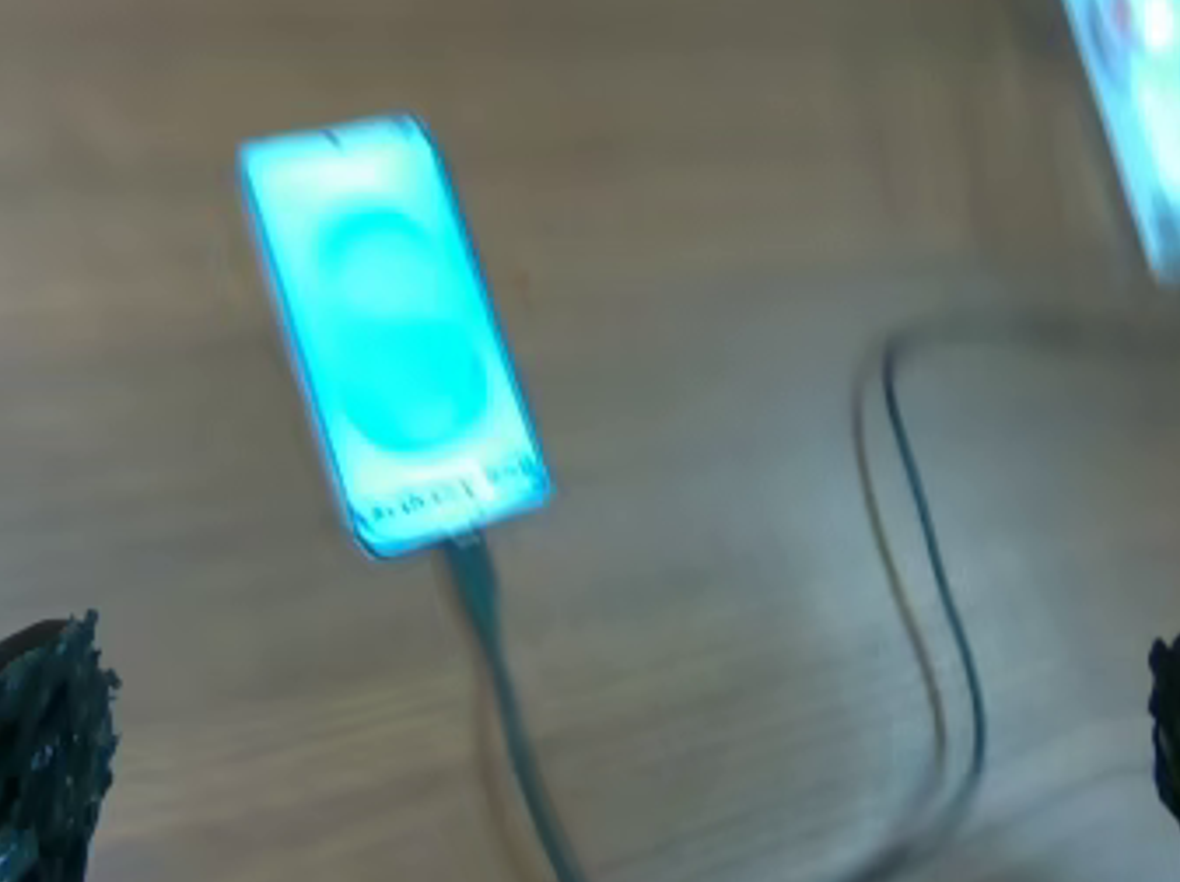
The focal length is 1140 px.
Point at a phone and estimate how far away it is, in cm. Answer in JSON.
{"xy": [393, 341], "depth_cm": 39.2}
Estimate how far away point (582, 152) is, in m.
0.456
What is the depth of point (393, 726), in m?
0.361
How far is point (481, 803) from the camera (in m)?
0.366
